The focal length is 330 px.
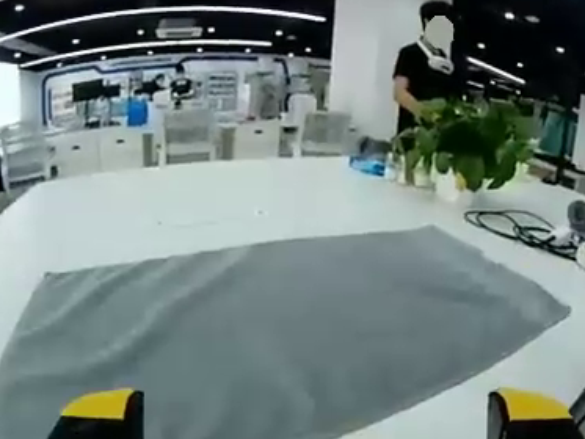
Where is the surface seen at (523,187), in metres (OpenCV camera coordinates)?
(0.962, -0.156, 1.153)

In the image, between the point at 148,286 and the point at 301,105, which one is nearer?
the point at 148,286

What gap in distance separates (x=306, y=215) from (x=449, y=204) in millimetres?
406

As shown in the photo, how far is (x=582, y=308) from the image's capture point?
35.0 cm

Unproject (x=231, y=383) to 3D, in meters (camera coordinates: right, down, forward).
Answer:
(-0.056, 0.140, 0.261)

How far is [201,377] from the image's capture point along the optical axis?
264mm

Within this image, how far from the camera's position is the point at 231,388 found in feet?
0.835

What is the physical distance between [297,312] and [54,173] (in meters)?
2.897

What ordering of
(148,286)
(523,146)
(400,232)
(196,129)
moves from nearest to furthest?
(148,286) < (400,232) < (523,146) < (196,129)

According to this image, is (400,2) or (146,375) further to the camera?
(400,2)

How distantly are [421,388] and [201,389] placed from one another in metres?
0.194

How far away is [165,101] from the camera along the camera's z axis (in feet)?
10.706

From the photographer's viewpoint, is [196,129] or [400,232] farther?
[196,129]

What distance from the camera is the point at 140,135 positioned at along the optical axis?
2.520 meters

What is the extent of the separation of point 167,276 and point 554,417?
438mm

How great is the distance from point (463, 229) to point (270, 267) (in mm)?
428

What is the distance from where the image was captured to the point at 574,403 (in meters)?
0.199

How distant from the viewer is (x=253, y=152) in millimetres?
2975

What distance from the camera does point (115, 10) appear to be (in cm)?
400.0

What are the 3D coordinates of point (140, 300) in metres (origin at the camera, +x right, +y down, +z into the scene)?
(-0.188, 0.094, 0.368)

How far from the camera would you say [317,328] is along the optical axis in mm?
337

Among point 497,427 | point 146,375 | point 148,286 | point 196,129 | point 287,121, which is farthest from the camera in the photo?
point 287,121

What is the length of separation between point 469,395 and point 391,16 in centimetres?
383.1
